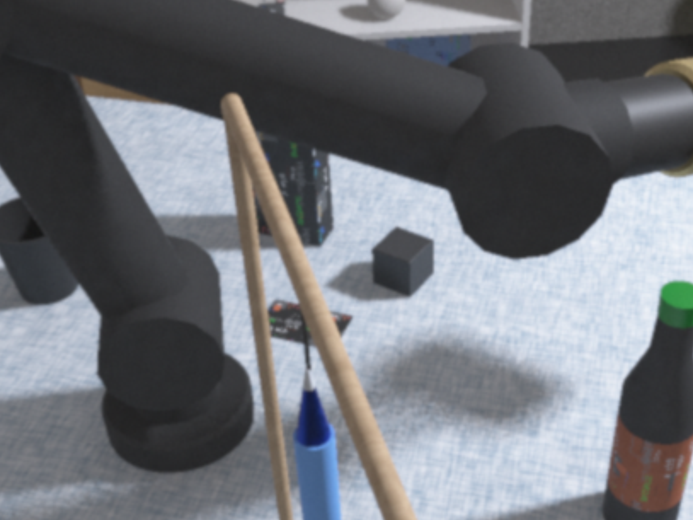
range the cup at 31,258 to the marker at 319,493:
667 mm
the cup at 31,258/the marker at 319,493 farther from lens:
the cup
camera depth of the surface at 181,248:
890 mm
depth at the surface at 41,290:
1077 mm
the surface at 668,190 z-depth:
1204 mm
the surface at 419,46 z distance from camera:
1943 mm
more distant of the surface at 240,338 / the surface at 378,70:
the surface at 240,338
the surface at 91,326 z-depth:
1063 mm
